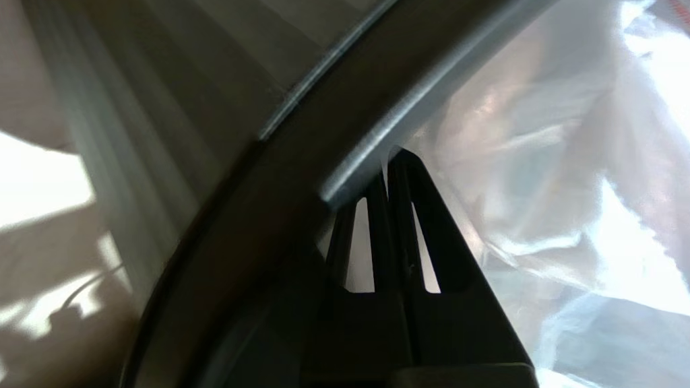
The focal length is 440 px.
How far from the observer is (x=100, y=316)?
19.21 inches

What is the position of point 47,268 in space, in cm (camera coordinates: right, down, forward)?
(-27.3, 6.8, 40.3)

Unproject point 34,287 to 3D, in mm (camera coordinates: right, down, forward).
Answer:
(-288, 86, 406)

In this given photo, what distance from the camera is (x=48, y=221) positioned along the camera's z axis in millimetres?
373

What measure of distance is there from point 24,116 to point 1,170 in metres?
0.046

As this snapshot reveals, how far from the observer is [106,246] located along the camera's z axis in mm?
433

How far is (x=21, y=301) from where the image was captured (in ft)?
1.335

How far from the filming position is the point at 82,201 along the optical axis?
0.382 m

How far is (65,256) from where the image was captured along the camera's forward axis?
40.8 cm

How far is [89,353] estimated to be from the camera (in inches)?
20.19

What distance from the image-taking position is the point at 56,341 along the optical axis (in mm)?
469

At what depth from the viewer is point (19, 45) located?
28.0 cm

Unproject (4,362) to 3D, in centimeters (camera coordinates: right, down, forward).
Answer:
(-34.0, 16.8, 44.2)
